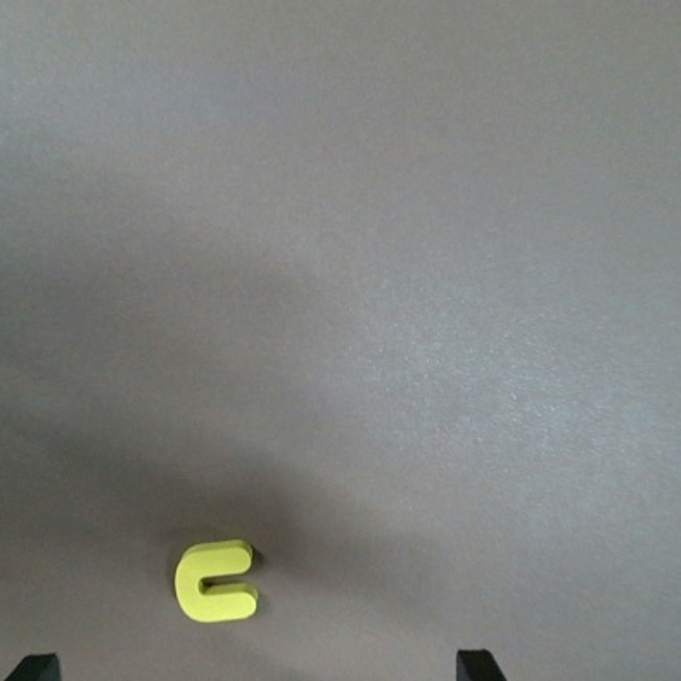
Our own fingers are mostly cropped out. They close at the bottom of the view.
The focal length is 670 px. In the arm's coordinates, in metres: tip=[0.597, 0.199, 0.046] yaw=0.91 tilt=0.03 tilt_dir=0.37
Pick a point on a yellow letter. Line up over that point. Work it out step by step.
Yellow letter: at (216, 579)
Spot straight below the gripper: (264, 584)
Gap right in the image ≈ -0.014 m
Gap up in the image ≈ 0.002 m
Image right, in the arm's axes = (cos(yaw), sin(yaw)) = (cos(0.91), sin(0.91)) = (0.614, 0.790)
Image up, in the arm's axes = (-sin(yaw), cos(yaw)) = (-0.790, 0.614)
Move = gap right × image right + gap up × image up = -0.014 × (0.614, 0.790) + 0.002 × (-0.790, 0.614) = (-0.010, -0.010) m
Target = tip + move = (0.597, 0.199) + (-0.010, -0.010) = (0.587, 0.189) m
Distance to move = √((-0.010)² + (-0.010)²) = 0.014 m
Lined up before moving (within 0.02 m)? 0.014 < 0.02, so yes
